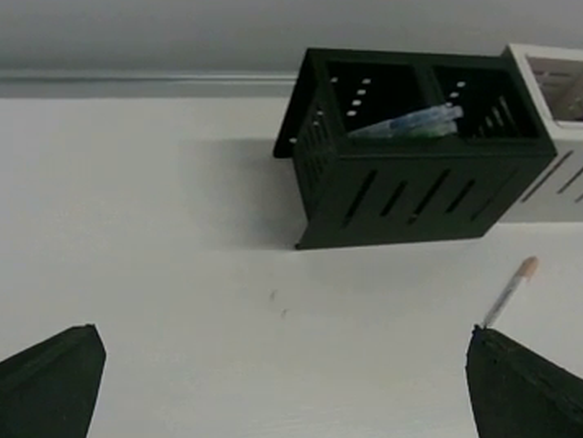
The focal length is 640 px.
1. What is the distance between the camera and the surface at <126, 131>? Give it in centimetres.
58.2 cm.
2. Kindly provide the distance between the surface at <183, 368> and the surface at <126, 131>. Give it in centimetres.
22.9 cm.
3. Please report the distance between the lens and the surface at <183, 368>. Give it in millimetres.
472 mm.
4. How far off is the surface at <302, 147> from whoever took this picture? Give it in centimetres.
54.8 cm.
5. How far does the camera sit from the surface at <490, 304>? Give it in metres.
0.568 m.
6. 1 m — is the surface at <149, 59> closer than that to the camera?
Yes.
